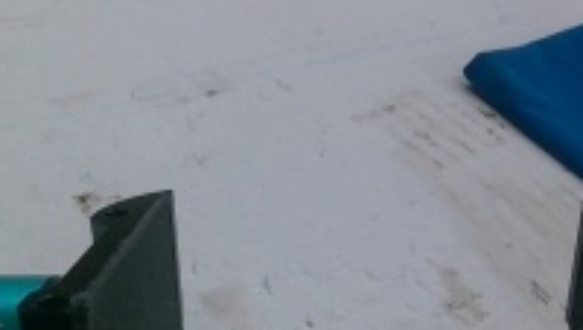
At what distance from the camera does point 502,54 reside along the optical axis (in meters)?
0.307

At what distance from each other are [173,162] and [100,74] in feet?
0.176

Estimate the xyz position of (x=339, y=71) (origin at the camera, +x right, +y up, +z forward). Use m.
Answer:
(0.022, 0.041, 0.287)

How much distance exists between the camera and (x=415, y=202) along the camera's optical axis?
0.224m

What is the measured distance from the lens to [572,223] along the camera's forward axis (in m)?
0.240

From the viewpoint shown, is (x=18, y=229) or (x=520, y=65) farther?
(x=520, y=65)

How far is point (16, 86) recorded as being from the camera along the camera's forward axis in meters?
0.220

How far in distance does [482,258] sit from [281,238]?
0.229 ft

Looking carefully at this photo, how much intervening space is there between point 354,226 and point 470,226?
4.6cm

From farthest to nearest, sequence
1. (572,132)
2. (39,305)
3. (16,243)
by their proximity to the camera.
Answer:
(572,132)
(16,243)
(39,305)

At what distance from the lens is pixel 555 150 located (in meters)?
0.276

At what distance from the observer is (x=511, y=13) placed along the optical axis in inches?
16.29

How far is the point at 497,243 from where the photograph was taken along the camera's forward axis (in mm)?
217

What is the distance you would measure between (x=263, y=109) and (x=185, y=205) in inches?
2.62

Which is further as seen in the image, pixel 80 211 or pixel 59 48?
pixel 59 48

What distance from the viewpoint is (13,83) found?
0.725 feet

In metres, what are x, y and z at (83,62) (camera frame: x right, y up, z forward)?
(-0.077, 0.037, 0.241)

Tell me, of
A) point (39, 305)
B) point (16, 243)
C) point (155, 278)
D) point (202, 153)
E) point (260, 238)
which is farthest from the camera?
point (202, 153)

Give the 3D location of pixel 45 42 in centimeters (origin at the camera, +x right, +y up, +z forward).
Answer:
(-9.2, 4.5, 24.5)

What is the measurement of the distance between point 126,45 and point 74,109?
0.166 feet

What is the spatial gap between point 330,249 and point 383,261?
17mm

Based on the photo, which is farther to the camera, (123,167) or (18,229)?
(123,167)

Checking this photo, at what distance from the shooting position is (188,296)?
0.548 ft
